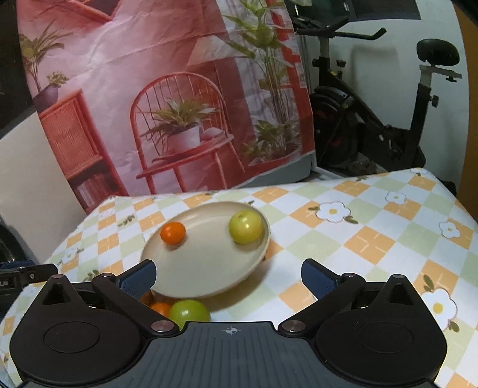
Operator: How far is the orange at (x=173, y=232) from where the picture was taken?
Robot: 14 in or so.
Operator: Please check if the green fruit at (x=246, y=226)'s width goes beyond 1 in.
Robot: Yes
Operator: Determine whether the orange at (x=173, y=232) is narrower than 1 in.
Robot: No
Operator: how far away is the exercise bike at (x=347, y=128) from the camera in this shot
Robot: About 41 in.
